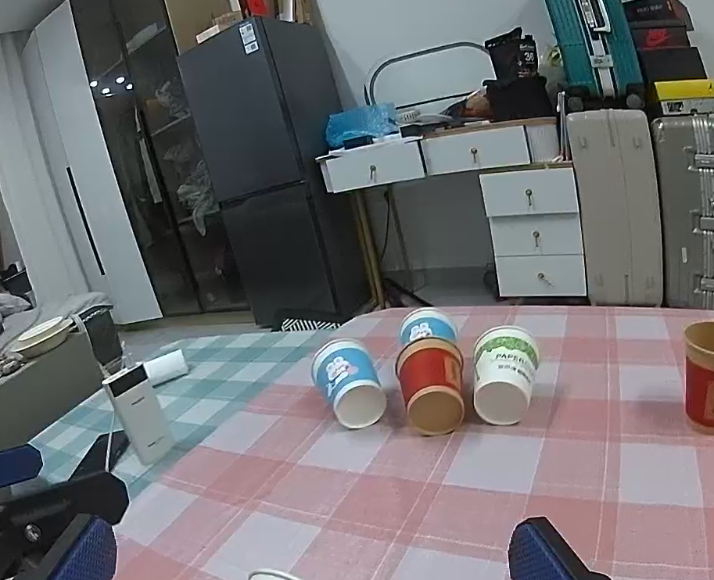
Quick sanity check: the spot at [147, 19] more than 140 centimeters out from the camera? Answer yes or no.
yes
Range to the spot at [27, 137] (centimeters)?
271.0 centimeters
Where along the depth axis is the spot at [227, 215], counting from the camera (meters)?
2.270 meters
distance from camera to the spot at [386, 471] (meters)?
0.409 meters
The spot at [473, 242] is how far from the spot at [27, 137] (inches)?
118.1 inches
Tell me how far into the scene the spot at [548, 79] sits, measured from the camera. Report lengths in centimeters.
161.6 centimeters
